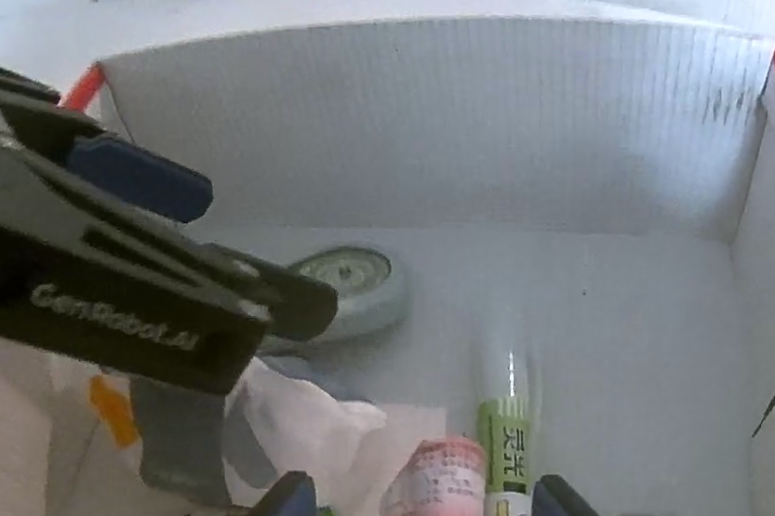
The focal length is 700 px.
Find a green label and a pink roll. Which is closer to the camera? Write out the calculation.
Green label: at (507, 465), depth ≈ 22.4 cm
Pink roll: at (437, 483), depth ≈ 19.5 cm
Depths: 19.5 < 22.4
Closer to the camera: pink roll
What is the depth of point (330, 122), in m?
0.269
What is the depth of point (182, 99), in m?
0.266
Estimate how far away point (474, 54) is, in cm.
23.6
